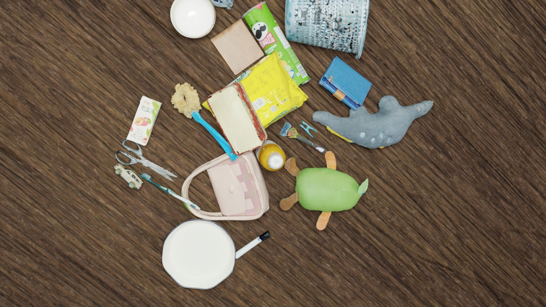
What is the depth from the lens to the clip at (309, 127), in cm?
111.0
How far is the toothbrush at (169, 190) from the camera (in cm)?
107.5
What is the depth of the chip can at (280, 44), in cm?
104.2
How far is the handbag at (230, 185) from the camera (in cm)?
108.3
